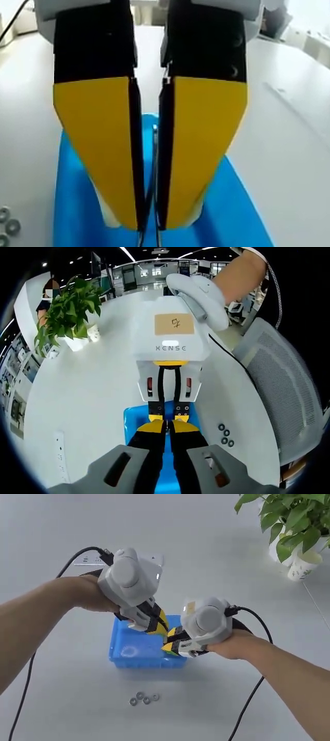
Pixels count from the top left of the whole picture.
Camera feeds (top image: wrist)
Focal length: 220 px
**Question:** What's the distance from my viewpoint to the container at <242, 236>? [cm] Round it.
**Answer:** 12 centimeters

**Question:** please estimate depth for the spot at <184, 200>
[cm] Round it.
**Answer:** 6 centimeters

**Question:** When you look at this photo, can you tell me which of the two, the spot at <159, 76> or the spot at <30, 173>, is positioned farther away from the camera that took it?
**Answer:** the spot at <159, 76>

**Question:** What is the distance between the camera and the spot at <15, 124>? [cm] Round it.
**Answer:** 25 centimeters

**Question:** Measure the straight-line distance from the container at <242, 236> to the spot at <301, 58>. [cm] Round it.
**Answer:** 89 centimeters

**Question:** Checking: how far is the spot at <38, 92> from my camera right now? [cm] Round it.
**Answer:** 31 centimeters

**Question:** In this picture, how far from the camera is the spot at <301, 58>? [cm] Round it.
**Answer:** 76 centimeters

